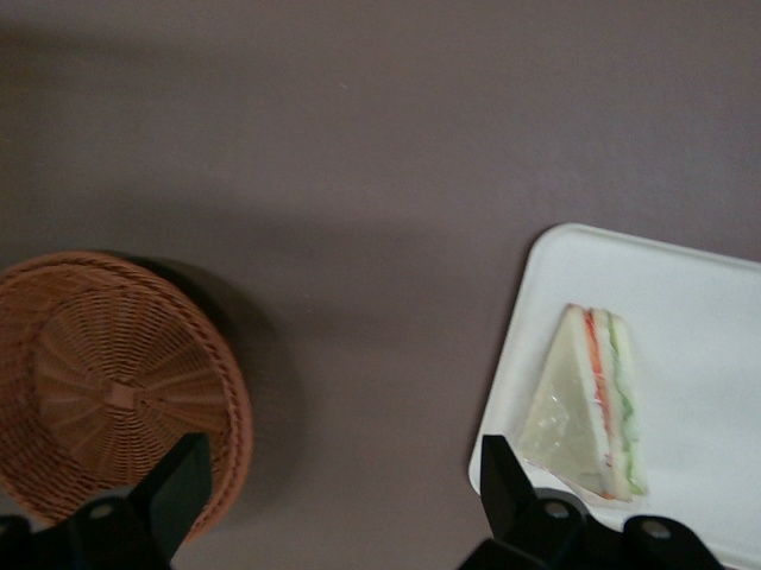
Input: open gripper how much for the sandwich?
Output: Approximately 0.088 meters
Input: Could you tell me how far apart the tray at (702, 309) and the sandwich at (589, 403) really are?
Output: Approximately 0.123 meters
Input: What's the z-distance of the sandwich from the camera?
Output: Approximately 0.375 meters
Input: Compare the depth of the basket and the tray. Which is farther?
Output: The basket
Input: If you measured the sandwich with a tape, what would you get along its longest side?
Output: Approximately 0.147 meters
